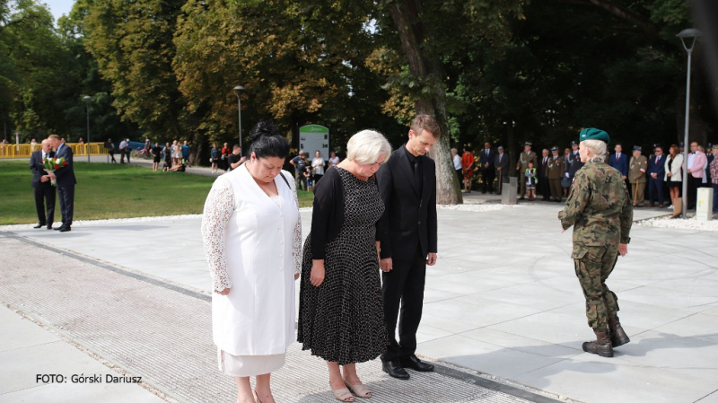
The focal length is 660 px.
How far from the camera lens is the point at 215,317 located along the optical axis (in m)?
4.16

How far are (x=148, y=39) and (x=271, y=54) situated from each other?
34.5ft

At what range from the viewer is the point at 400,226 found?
508cm

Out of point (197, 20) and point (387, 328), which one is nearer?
point (387, 328)

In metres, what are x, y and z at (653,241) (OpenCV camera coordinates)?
(5.73, 0.78, 12.87)

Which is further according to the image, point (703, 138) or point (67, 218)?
point (703, 138)

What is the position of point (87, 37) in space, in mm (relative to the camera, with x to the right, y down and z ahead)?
(-26989, -16327, 65812)

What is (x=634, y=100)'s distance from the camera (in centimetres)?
2653

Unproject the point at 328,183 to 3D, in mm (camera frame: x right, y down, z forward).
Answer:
(-212, -123, 4543)

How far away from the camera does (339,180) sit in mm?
4586

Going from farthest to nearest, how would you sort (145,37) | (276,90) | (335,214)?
(145,37), (276,90), (335,214)

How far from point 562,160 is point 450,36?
5.96 m

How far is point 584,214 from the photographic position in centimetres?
567

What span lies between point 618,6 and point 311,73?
15.9m

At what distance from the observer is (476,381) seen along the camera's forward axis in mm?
4961

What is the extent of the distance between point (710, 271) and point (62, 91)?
67782 mm

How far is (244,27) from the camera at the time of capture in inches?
1267

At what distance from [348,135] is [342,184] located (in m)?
35.1

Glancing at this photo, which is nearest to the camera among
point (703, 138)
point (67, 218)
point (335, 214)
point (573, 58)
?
point (335, 214)

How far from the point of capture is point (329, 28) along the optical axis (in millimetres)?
23531

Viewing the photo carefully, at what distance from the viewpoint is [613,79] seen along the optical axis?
970 inches

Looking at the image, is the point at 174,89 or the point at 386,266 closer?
the point at 386,266

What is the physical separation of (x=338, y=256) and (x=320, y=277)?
0.20 m
